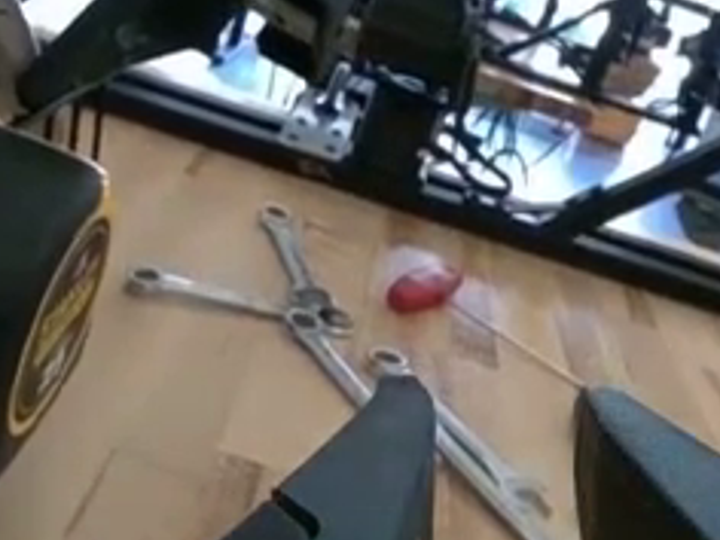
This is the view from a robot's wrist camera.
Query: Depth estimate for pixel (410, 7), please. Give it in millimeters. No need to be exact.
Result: 683 mm
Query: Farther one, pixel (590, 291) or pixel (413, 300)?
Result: Pixel (590, 291)
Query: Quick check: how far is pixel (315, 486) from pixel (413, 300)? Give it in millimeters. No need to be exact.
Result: 439 mm
